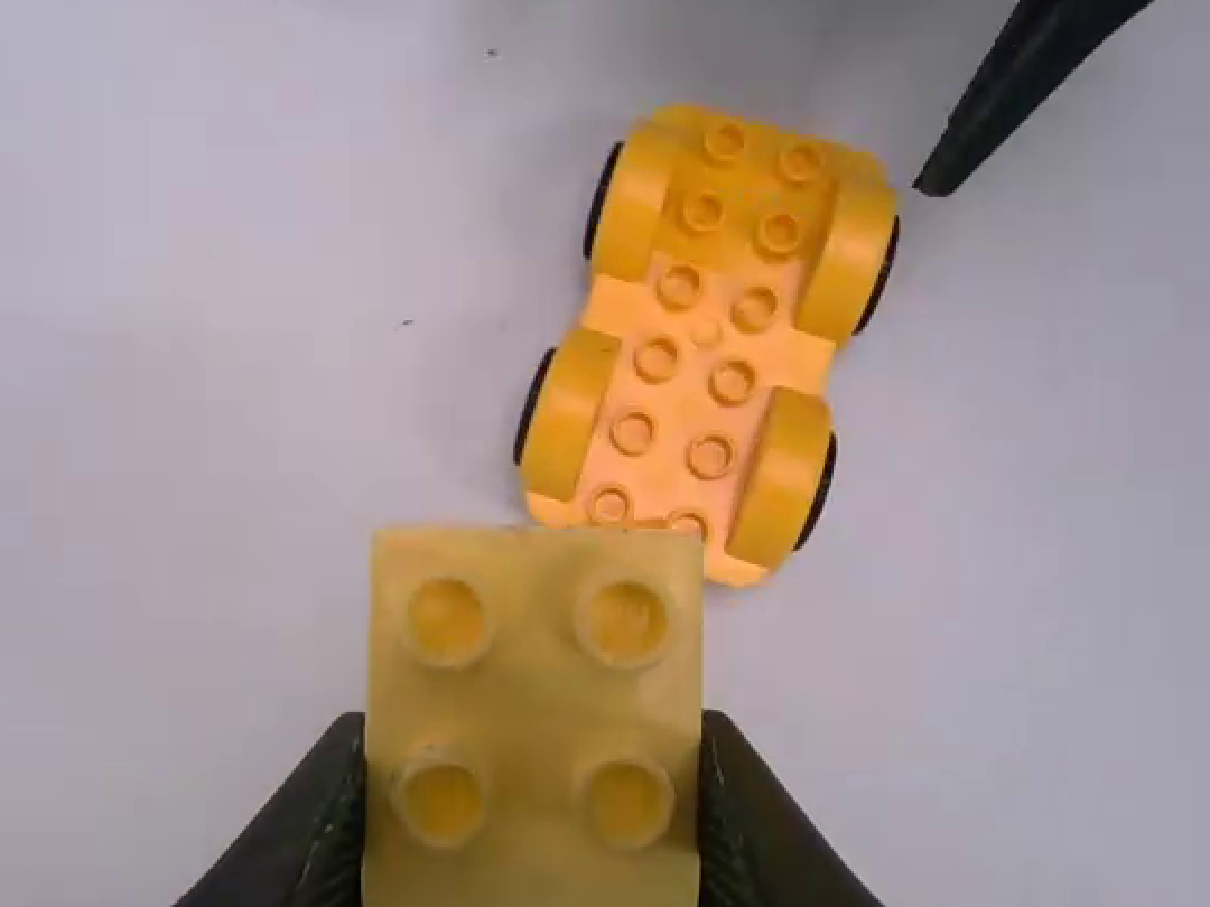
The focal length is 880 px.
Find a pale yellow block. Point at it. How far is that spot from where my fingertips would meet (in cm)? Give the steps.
Where the fingertips would meet: pixel (516, 764), depth ≈ 9.5 cm
Pale yellow block: pixel (534, 652), depth ≈ 8.3 cm
Forward = object depth − fingertip depth = 8.3 − 9.5 = -1.2 cm
Right of the fingertips ≈ 0.2 cm
Down from the fingertips ≈ -1.5 cm
Total distance = √(forward² + right² + down²) = √((-1.2)² + 0.2² + (-1.5)²) = 1.9 cm
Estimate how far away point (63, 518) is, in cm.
20.9
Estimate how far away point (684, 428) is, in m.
0.175
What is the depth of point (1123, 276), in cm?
19.3
